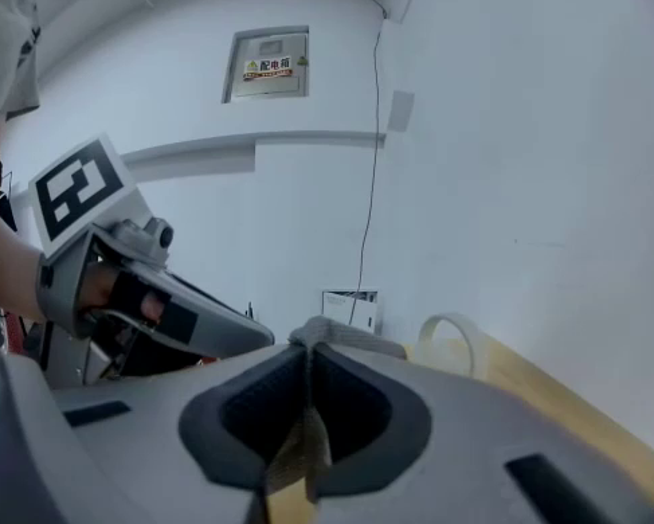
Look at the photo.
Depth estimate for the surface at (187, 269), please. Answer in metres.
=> 1.057 metres
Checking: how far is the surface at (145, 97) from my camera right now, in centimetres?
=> 73.7 centimetres
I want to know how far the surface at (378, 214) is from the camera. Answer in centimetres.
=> 98.3 centimetres
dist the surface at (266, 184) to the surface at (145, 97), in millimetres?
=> 1063 millimetres
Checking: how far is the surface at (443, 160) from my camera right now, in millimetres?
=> 615 millimetres
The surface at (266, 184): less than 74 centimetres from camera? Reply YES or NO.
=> NO
